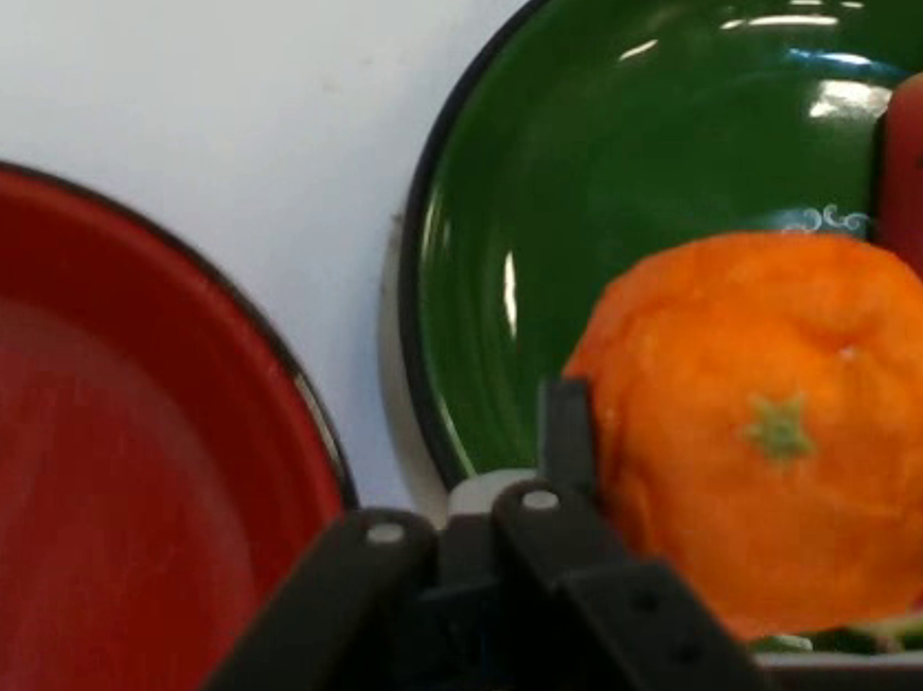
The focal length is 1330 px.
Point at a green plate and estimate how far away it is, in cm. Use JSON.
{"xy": [696, 84], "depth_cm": 37.1}
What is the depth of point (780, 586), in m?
0.157
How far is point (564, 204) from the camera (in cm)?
35.5
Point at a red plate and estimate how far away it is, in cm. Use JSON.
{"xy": [71, 449], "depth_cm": 32.7}
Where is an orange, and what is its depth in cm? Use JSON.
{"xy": [778, 416], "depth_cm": 15.8}
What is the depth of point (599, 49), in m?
0.361
